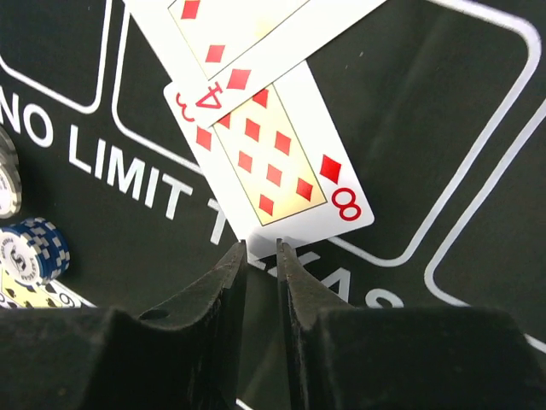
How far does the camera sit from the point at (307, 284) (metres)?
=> I'd estimate 0.097 metres.
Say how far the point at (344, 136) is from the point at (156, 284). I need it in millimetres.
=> ~133 millimetres
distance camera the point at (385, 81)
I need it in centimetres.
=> Around 11.5 centimetres.
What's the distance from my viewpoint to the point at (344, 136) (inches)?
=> 5.0 inches or so.
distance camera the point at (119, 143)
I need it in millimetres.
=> Around 165 millimetres.
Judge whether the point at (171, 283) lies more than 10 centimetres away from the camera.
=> Yes
